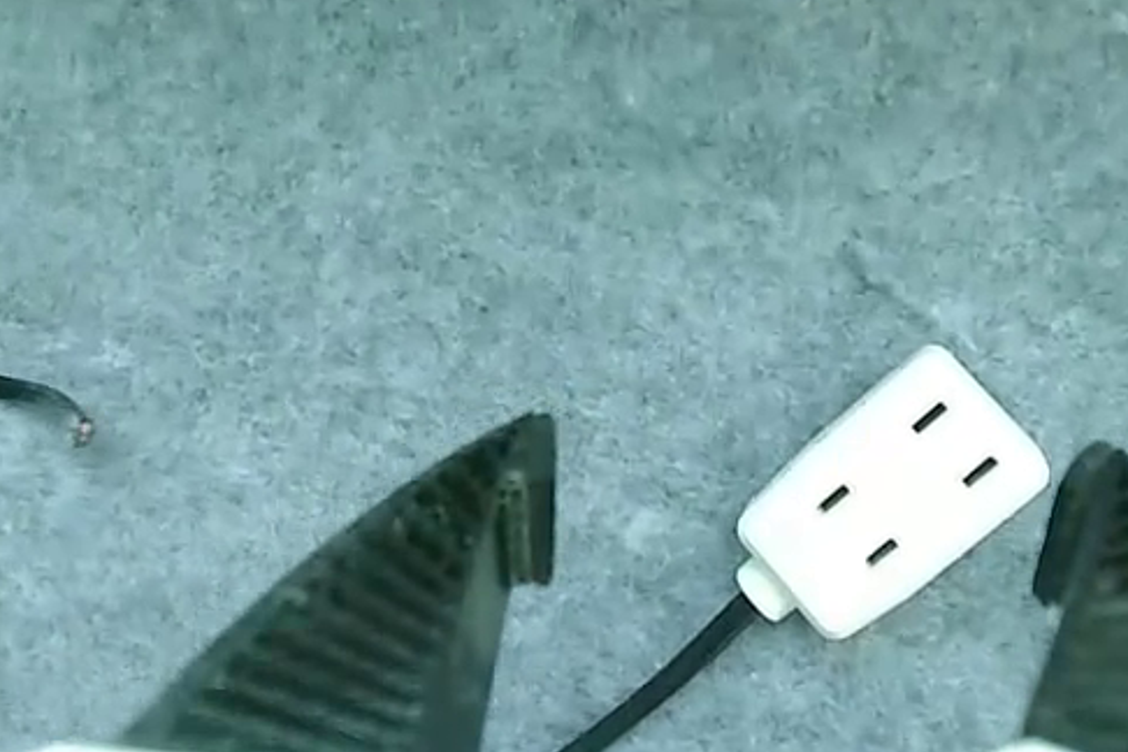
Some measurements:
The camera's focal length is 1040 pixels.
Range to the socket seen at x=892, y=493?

18.3cm.

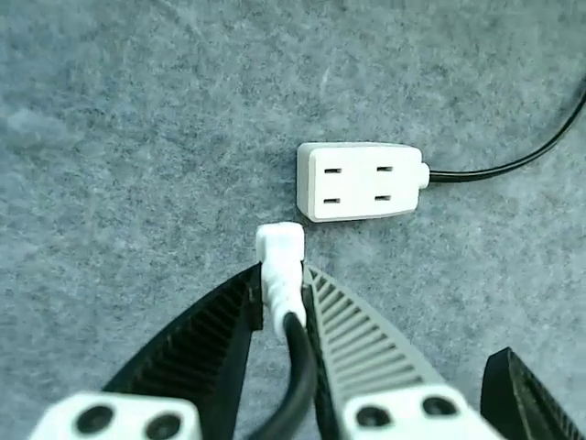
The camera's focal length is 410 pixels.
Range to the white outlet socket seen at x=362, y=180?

17.3cm.

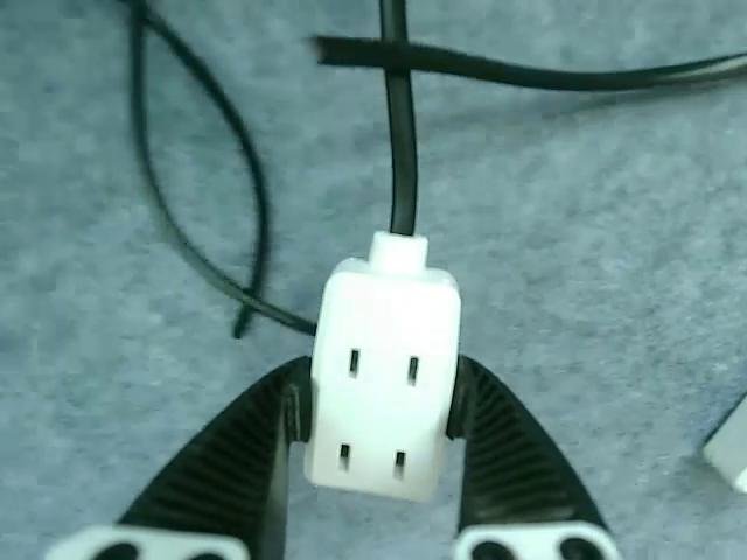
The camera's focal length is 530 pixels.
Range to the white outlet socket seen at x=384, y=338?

11.0cm.

